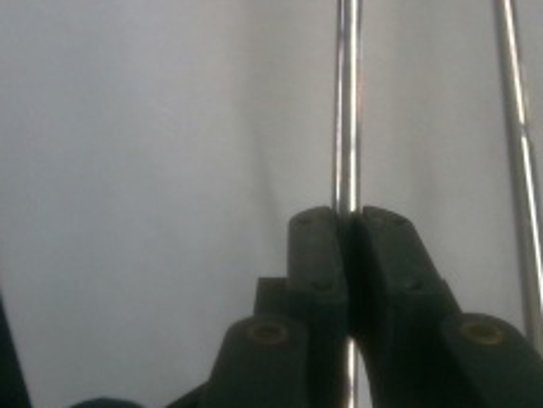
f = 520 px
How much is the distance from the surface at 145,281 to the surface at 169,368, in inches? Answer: Straight line: 1.1 in.
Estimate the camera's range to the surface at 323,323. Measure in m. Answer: 0.075 m.
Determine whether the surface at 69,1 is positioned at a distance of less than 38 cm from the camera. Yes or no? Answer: yes
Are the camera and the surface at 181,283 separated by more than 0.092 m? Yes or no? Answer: yes
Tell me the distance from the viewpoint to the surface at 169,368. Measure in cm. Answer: About 15.6 cm.
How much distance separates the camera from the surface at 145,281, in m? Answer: Its depth is about 0.156 m.
